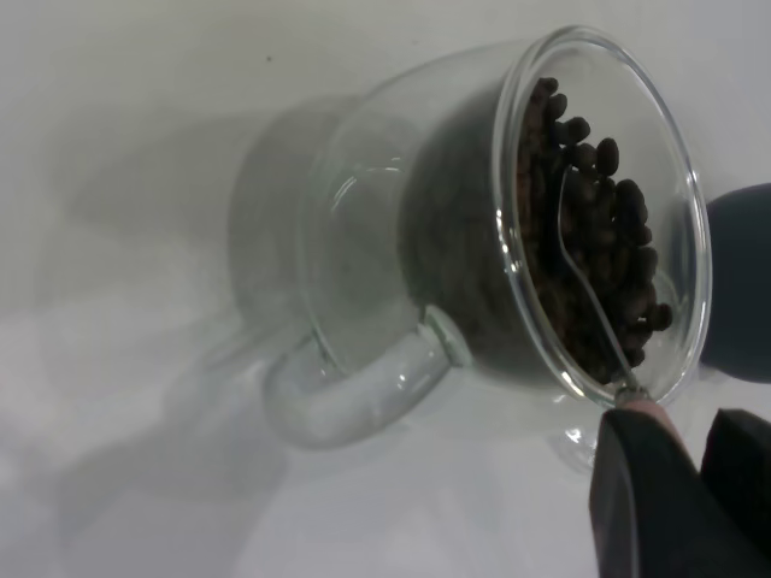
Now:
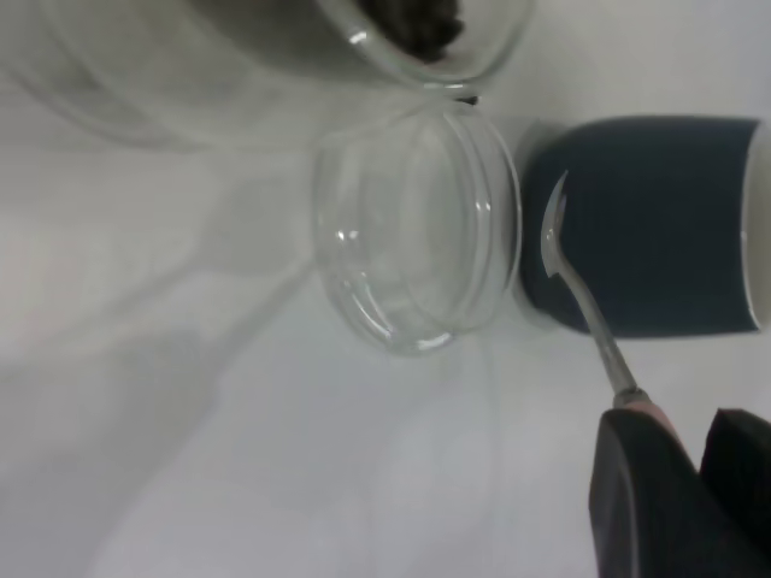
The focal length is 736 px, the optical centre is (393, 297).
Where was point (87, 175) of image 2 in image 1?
[388, 469]
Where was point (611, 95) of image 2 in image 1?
[719, 145]
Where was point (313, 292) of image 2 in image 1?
[543, 465]
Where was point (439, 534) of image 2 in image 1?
out of view
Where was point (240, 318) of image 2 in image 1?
[503, 516]
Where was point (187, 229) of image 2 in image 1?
[453, 469]
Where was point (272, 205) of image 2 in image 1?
[499, 415]
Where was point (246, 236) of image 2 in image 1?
[489, 450]
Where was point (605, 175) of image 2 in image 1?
[751, 267]
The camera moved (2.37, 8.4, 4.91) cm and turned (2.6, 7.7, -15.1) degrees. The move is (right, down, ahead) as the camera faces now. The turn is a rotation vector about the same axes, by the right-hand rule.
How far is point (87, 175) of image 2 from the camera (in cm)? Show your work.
Same point in image 1: (388, 469)
Lens distortion: small
With the camera's turn undone = (388, 469) rotated by (-2.6, -7.7, 15.1) degrees = (238, 486)
Shift in y = 486 - 175 = 311 px
Pixels from centre = 486 - 297 = 189 px
Depth = (focal length * move down - pixels from centre * move ahead) / shift = (736 * 8.4 - 189 * 4.91) / 311 = (6182.4 - 927.99) / 311 = 5254.41 / 311 = 16.9 cm
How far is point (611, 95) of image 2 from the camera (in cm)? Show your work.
Same point in image 1: (719, 145)
Lens distortion: small
With the camera's turn undone = (719, 145) rotated by (-2.6, -7.7, 15.1) degrees = (628, 258)
Shift in y = 258 - 95 = 163 px
Pixels from centre = 258 - 297 = -39 px
Depth = (focal length * move down - pixels from centre * move ahead) / shift = (736 * 8.4 - (-39) * 4.91) / 163 = (6182.4 - (-191.49)) / 163 = 6373.89 / 163 = 39.1 cm
